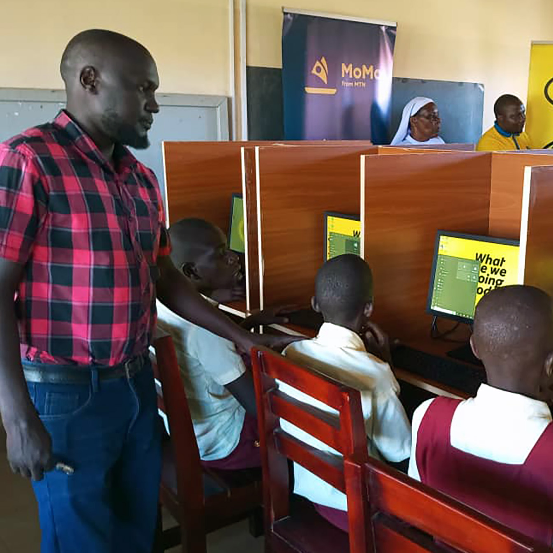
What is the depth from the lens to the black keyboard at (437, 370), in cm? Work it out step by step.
Edge pixels: (391, 354), (481, 383)
Physical size parallel to the image plane ≈ 27.1 cm
Size in the image = √((481 − 391)² + (383 − 354)²) = 95 px
Focal length ≈ 690 px
Depth = focal length × physical size / size in the image = 690 × 27.1 / 95 = 196.8 cm
